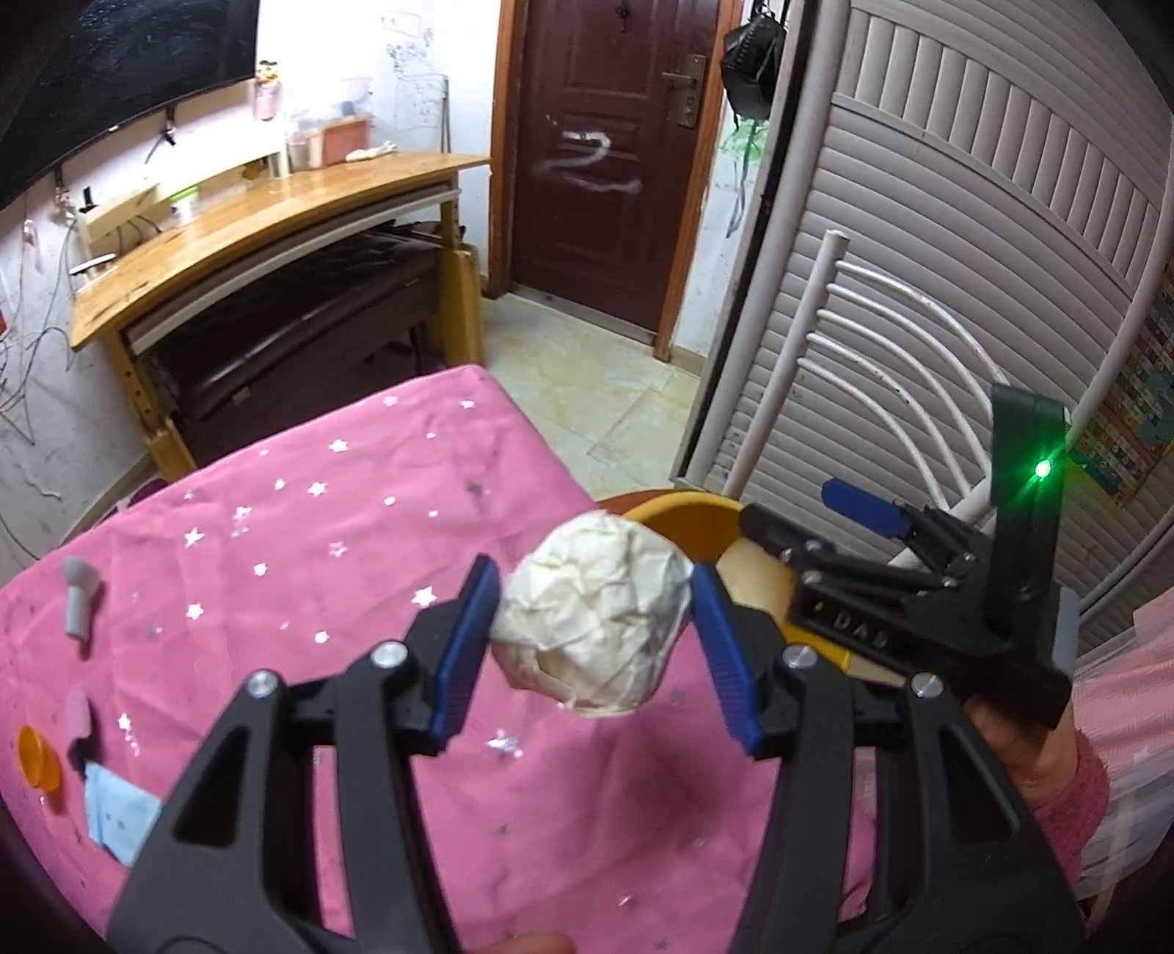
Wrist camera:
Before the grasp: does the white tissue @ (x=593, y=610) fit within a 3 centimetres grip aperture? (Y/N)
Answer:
N.
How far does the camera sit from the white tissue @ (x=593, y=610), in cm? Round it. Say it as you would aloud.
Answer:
Ten centimetres.
